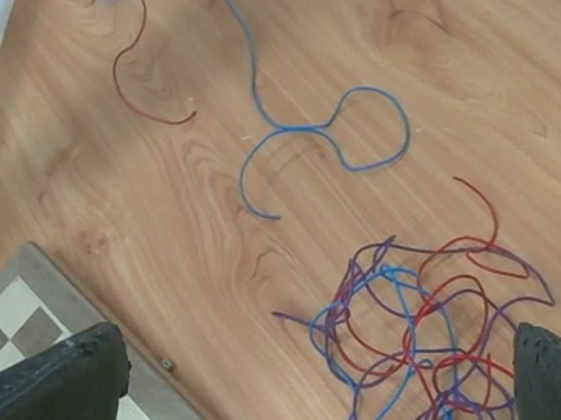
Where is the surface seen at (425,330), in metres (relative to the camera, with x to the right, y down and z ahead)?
(0.085, 0.070, 0.382)

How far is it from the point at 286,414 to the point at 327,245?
0.357ft

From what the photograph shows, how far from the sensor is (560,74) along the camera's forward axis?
1.379ft

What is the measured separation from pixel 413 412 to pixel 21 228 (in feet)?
1.104

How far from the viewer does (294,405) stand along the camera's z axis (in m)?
0.392

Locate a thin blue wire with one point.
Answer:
[369, 91]

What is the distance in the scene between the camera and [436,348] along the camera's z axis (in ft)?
1.229

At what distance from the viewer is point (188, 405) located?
15.42 inches

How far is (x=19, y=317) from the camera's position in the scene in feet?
1.524

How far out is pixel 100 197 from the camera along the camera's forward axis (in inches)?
20.39

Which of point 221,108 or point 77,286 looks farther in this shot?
point 221,108

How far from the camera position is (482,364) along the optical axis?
1.185 feet

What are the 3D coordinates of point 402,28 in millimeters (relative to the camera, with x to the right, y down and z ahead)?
(88, -128, 482)

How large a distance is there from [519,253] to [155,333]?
0.239 meters

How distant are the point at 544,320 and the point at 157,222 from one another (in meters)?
0.272

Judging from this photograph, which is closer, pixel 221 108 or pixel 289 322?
pixel 289 322

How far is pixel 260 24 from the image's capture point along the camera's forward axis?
53.4cm
